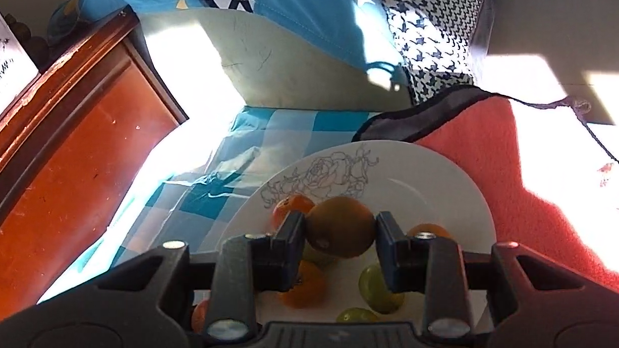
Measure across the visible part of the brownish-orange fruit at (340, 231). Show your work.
Real size ≈ 2.3 cm
Edges: (340, 196), (340, 257)
Size in the image = 257 − 196 = 61 px
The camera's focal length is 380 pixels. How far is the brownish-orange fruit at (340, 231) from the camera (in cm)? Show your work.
Depth = focal length × real size ÷ size in the image = 380 × 2.3 ÷ 61 = 14.3 cm
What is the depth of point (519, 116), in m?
0.231
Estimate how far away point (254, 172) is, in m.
0.355
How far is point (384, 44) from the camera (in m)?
0.330
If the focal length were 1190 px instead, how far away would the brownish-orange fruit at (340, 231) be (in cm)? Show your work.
Depth = focal length × real size ÷ size in the image = 1190 × 2.3 ÷ 61 = 44.9 cm
